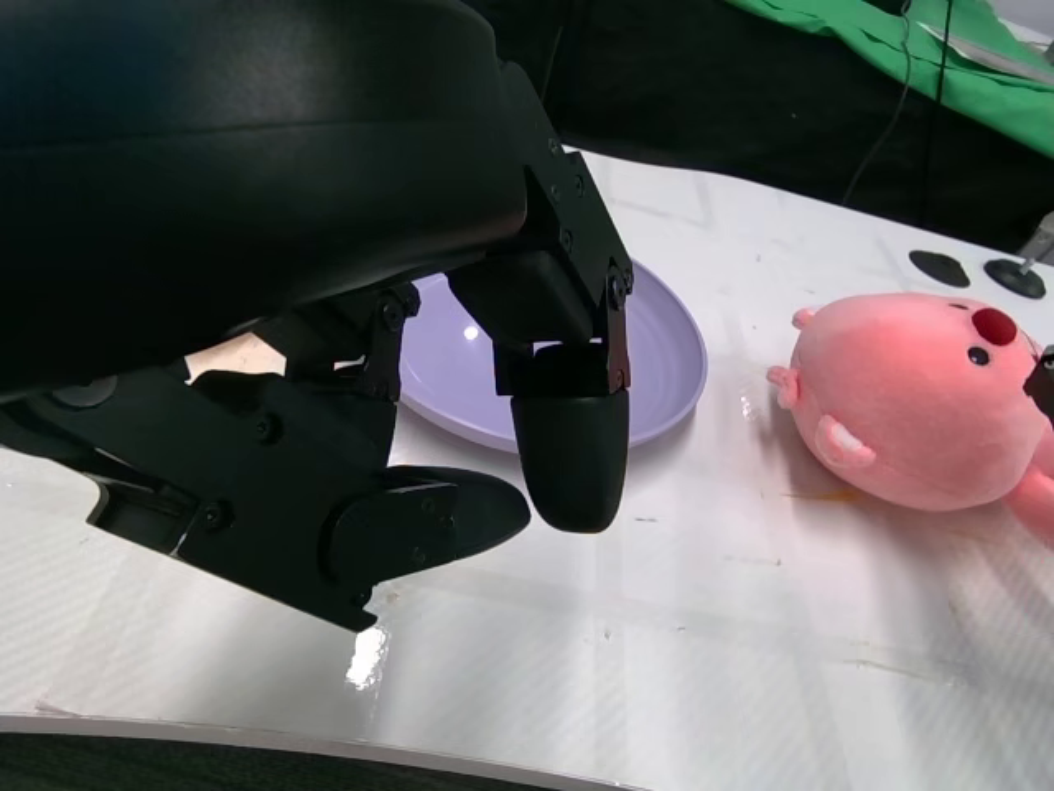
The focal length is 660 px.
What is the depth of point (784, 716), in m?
0.253
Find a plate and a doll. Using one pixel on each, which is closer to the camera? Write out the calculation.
Plate: pixel (659, 353), depth ≈ 37.3 cm
Doll: pixel (923, 404), depth ≈ 28.7 cm
Compare the depths: 28.7 < 37.3
Answer: doll
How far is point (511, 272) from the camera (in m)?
0.118
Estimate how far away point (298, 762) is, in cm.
21.3
